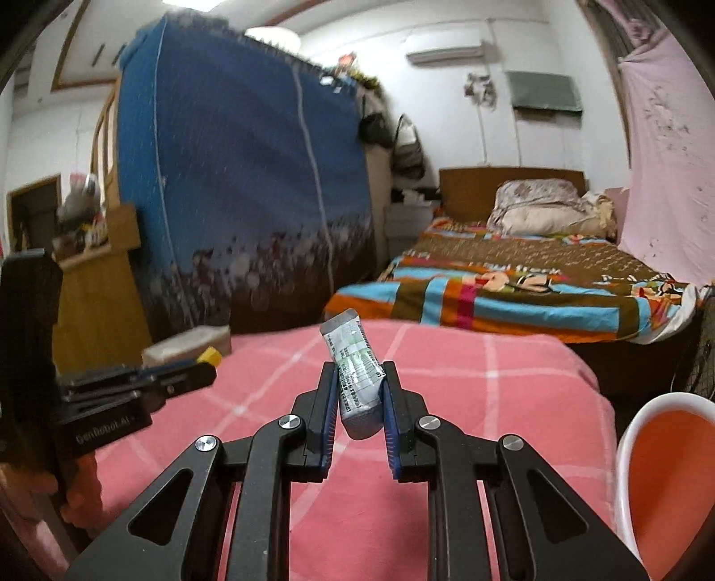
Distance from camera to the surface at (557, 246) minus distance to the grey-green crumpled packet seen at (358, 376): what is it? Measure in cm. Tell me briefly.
Approximately 112.9cm.
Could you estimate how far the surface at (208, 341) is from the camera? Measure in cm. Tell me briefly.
34.3cm.
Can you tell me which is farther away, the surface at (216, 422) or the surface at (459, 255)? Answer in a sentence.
It would be the surface at (459, 255).
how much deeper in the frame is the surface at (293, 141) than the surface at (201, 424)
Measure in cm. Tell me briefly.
Looks like 90.8cm.
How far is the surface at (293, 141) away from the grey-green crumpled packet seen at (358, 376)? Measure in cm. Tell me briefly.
Approximately 129.3cm.
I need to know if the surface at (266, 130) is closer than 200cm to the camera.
yes
